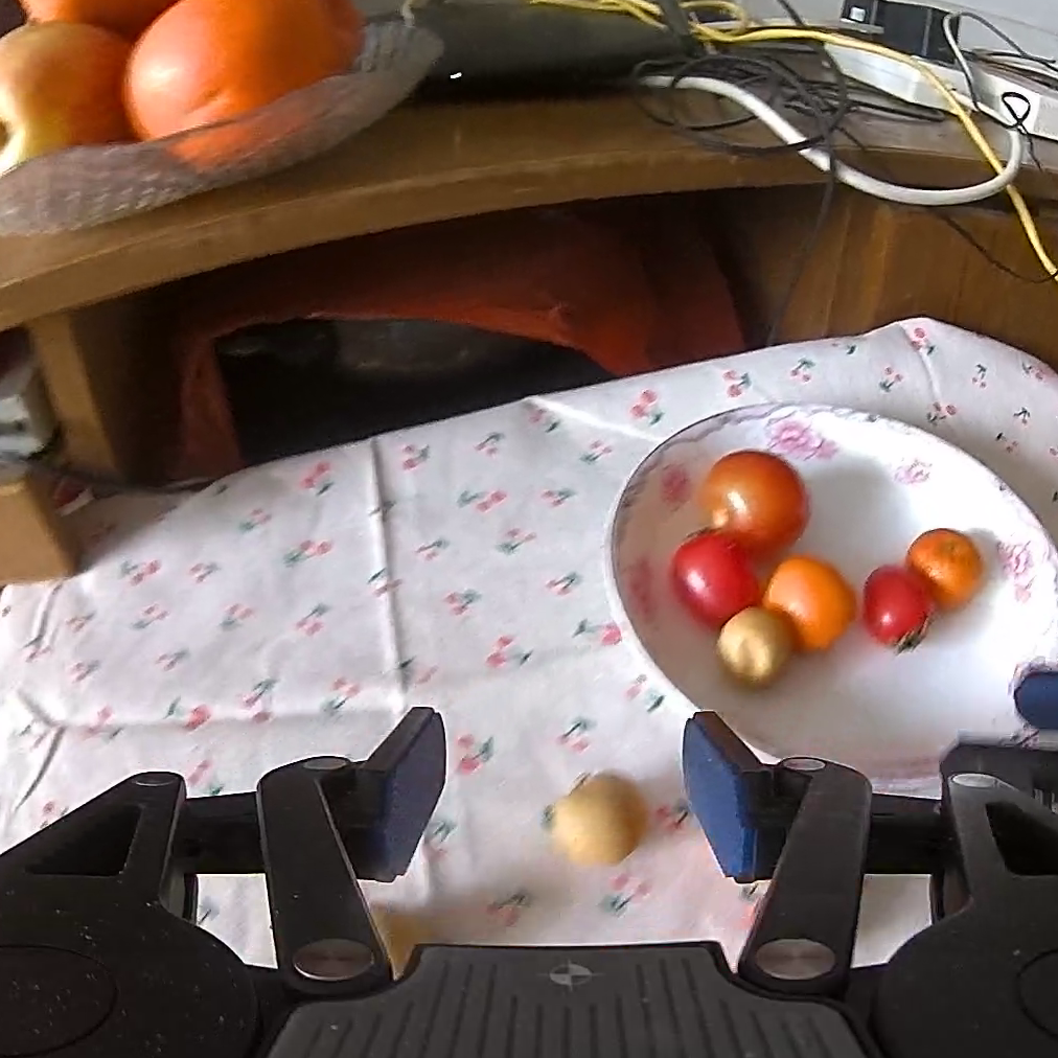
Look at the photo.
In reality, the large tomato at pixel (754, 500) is 4.2 centimetres wide.
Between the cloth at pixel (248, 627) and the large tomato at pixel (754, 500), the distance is 20.2 centimetres.
